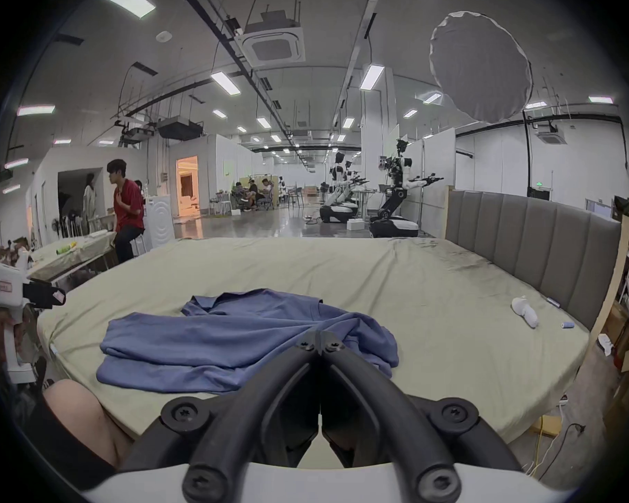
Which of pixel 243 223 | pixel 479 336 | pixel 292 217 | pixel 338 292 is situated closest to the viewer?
pixel 479 336

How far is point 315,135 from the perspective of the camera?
7.94 m

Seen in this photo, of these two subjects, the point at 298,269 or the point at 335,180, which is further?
the point at 335,180

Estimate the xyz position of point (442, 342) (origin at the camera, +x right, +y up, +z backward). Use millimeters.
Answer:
(269, -192, -329)

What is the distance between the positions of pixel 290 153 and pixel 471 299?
845.4cm

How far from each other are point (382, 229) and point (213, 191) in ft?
21.34

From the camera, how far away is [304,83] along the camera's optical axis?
5.68 m

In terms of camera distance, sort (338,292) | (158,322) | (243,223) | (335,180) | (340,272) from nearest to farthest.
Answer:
1. (158,322)
2. (338,292)
3. (340,272)
4. (335,180)
5. (243,223)

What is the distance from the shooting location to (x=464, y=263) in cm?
72.5

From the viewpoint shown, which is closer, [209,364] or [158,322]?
[209,364]

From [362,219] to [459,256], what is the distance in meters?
3.01

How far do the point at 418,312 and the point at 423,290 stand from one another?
12.8cm

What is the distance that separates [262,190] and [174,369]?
728.6cm

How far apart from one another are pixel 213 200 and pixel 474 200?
7261 mm

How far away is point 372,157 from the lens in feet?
18.72

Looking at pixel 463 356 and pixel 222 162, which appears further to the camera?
pixel 222 162

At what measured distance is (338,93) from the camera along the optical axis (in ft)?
20.70

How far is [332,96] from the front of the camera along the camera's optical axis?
657.4cm

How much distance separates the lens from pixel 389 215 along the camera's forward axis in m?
2.68

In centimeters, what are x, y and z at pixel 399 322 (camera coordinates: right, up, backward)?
(19.7, -16.5, -41.2)

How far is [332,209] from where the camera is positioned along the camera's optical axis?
4.16 meters

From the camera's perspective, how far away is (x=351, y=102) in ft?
19.79

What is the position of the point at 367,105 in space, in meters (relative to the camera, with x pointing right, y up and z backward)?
(1.691, 4.823, -5.154)
